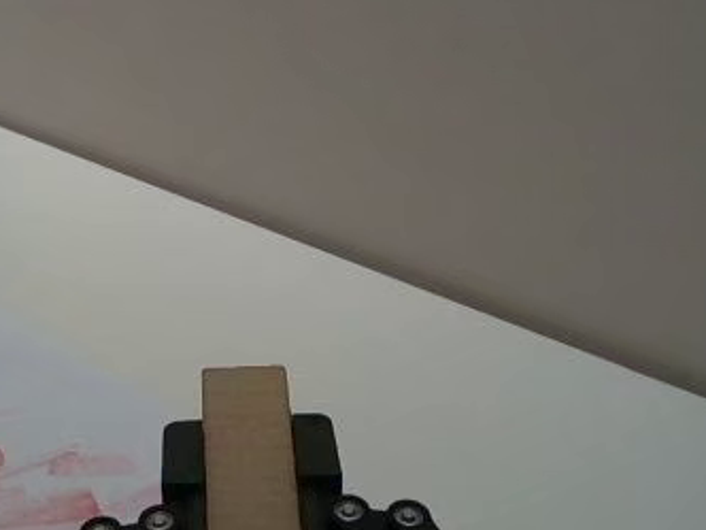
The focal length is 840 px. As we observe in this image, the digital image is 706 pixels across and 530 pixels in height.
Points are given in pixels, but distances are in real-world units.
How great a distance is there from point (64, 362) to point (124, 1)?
0.728ft

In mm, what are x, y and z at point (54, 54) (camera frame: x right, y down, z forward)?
(-186, -132, 497)

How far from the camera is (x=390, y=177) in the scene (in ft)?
1.43

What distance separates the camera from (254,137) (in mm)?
458

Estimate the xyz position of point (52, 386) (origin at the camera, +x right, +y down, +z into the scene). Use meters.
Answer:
(-0.127, 0.051, 0.340)

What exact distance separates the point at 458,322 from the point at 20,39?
1.070ft

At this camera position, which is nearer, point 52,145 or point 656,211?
point 656,211

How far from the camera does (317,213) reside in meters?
0.46

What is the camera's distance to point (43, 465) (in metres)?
0.31

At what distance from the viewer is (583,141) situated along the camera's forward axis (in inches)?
15.37

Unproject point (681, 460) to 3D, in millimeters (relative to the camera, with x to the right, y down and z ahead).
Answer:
(129, 78, 357)

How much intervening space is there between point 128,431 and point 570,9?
257 millimetres

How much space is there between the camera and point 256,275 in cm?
42.3

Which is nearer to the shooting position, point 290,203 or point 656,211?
point 656,211

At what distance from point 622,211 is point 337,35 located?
158 millimetres

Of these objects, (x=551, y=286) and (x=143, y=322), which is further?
(x=551, y=286)

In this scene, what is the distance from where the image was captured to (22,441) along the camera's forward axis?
0.31 meters

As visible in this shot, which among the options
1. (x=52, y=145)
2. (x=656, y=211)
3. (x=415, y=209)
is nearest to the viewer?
(x=656, y=211)

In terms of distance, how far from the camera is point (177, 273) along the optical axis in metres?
0.42

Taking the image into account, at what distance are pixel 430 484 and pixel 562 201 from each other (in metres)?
0.15

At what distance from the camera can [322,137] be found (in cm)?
44.1

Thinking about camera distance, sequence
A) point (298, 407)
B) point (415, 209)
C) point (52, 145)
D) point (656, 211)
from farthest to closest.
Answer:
point (52, 145), point (415, 209), point (656, 211), point (298, 407)
